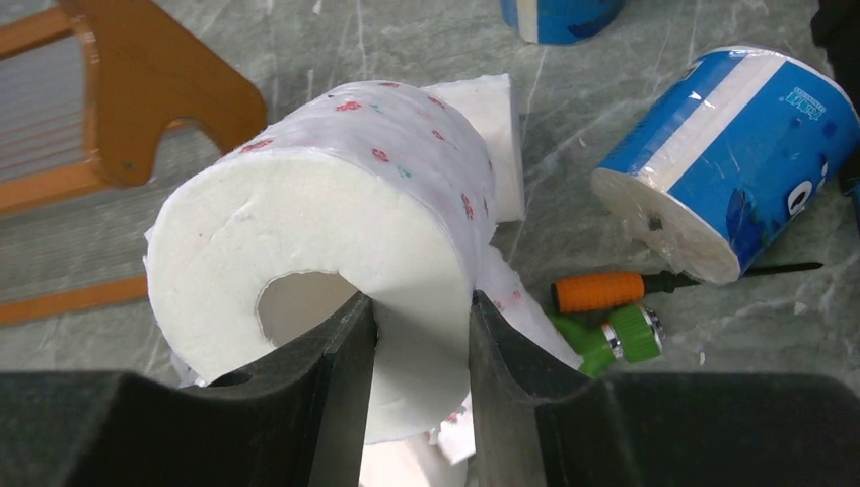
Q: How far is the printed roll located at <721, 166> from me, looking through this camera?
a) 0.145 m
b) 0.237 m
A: b
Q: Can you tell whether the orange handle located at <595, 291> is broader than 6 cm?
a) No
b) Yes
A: a
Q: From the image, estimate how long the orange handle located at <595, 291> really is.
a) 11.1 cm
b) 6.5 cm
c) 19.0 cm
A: b
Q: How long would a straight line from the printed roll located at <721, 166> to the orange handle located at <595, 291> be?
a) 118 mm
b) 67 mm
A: a
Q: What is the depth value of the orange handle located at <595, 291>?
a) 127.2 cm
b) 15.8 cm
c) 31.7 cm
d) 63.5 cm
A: c
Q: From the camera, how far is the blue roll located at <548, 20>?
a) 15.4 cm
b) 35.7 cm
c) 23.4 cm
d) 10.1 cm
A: b
